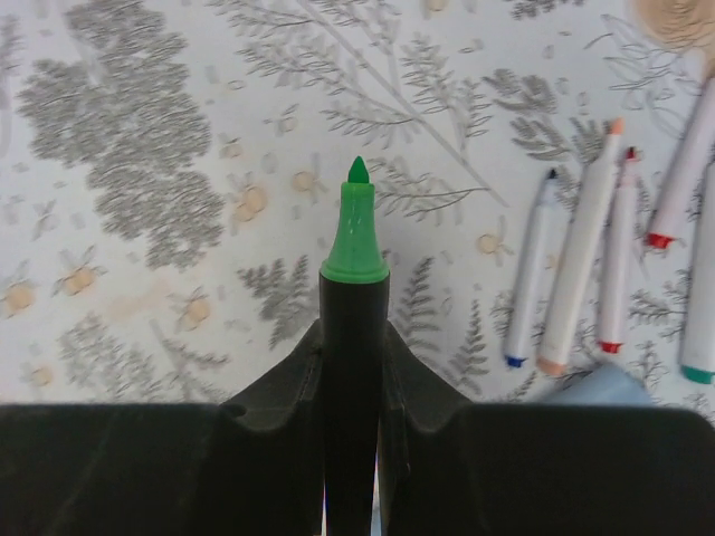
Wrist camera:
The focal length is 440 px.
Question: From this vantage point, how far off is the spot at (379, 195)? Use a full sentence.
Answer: From the viewpoint of this photo, the spot at (379, 195) is 19.8 cm away.

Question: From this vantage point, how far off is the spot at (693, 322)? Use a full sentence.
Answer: From the viewpoint of this photo, the spot at (693, 322) is 18.8 cm away.

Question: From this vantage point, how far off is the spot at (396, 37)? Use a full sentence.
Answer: From the viewpoint of this photo, the spot at (396, 37) is 19.0 cm away.

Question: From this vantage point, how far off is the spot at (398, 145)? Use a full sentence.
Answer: From the viewpoint of this photo, the spot at (398, 145) is 19.5 cm away.

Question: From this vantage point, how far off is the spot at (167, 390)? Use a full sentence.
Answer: From the viewpoint of this photo, the spot at (167, 390) is 21.8 cm away.

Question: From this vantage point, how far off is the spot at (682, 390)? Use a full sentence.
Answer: From the viewpoint of this photo, the spot at (682, 390) is 19.6 cm away.

